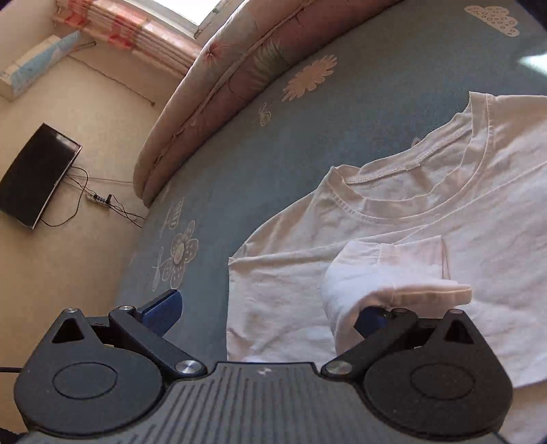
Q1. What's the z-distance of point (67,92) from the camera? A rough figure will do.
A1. Point (67,92) sits about 143 cm away.

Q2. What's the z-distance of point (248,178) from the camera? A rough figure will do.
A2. Point (248,178) sits about 46 cm away.

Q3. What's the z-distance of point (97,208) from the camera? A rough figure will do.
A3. Point (97,208) sits about 150 cm away.

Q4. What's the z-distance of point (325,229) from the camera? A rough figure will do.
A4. Point (325,229) sits about 27 cm away.

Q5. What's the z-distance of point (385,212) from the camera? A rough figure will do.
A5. Point (385,212) sits about 21 cm away.

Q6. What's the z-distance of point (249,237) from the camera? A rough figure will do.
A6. Point (249,237) sits about 35 cm away.

